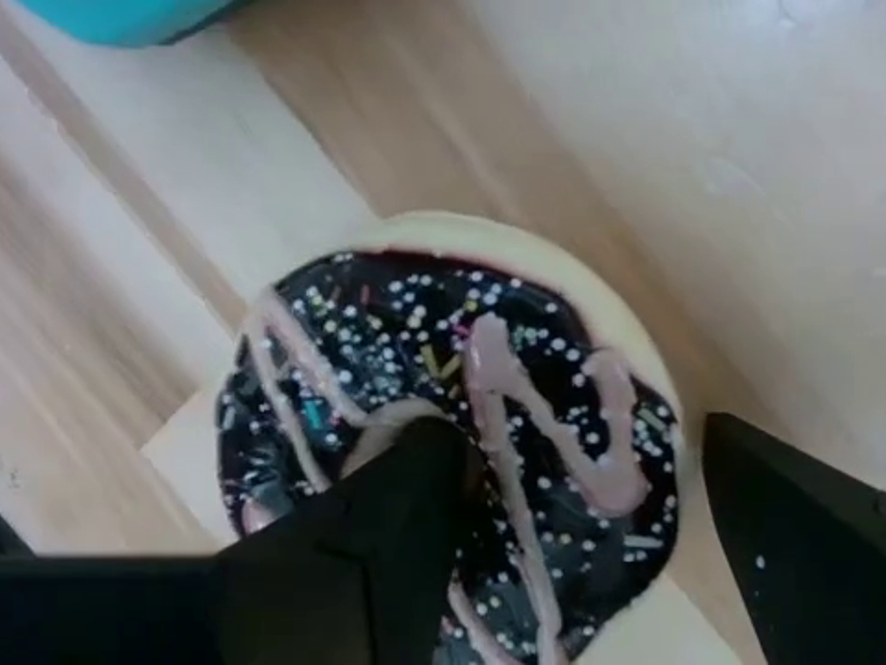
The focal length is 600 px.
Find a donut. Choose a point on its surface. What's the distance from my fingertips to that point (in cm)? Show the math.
Where the fingertips would meet: pixel (589, 439), depth ≈ 10.9 cm
Donut: pixel (449, 322), depth ≈ 8.6 cm
Ahead = object depth - fingertip depth = 8.6 - 10.9 = -2.3 cm
Right of the fingertips ≈ -2.2 cm
Down from the fingertips ≈ -2.1 cm
Straight-line distance = sqrt(ahead^2 + right^2 + down^2) = sqrt((-2.3)^2 + (-2.2)^2 + (-2.1)^2) = 3.8 cm
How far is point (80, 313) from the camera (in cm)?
13.8
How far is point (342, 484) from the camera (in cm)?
7.7
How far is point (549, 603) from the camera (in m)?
0.090
